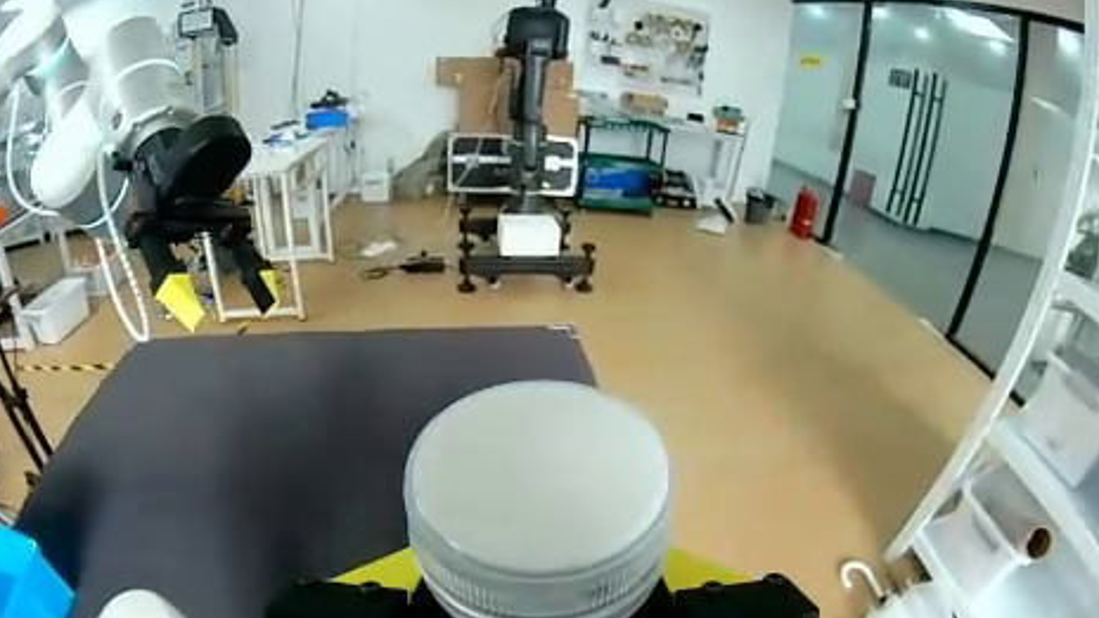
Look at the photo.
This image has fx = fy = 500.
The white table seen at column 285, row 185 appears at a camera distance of 175.1 centimetres.
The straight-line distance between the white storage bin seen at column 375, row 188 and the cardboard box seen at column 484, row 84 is 118.9 centimetres.
